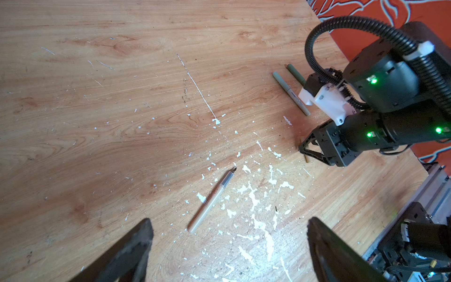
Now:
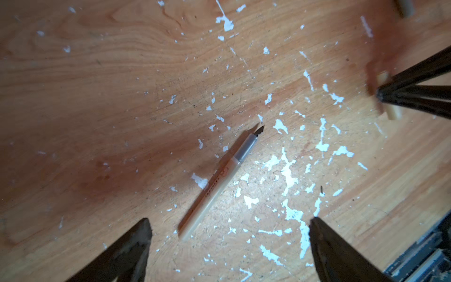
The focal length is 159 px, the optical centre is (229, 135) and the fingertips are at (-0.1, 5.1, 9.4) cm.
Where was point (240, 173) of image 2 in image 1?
[224, 195]
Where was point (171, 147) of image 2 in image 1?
[187, 177]
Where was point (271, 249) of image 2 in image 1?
[246, 250]
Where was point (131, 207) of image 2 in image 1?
[163, 210]
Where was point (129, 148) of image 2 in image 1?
[167, 177]
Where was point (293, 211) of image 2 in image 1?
[259, 223]
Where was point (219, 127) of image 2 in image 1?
[212, 168]
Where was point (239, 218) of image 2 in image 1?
[224, 224]
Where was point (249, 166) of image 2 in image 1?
[229, 190]
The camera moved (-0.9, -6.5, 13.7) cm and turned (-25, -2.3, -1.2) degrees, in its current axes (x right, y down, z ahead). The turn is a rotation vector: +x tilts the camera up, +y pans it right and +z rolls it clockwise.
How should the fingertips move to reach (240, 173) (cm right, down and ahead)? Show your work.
Match in image 1: (224, 195)
Lens distortion: small, but non-square pixels can throw off triangulation
Depth by eye ≈ 16.0 cm
Right of the camera ≈ 1.2 cm
Down from the camera ≈ 3.6 cm
Offset = (right, down, depth) - fingertips = (1.2, 3.6, 16.0) - (-0.1, 5.1, 9.4) = (1.3, -1.5, 6.6) cm
Between the fingers? no
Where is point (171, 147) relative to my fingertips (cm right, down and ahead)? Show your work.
Match in image 1: (187, 177)
Lens distortion: small, but non-square pixels can throw off triangulation
Depth by eye ≈ 14.2 cm
Right of the camera = (x - centre x) × depth / focal length = (171 - 229) × 14.2 / 159 = -5.2 cm
Down from the camera = (y - centre y) × depth / focal length = (147 - 135) × 14.2 / 159 = 1.1 cm
Offset = (right, down, depth) - fingertips = (-5.2, 1.1, 14.2) - (-0.1, 5.1, 9.4) = (-5.1, -4.0, 4.8) cm
Between the fingers? no
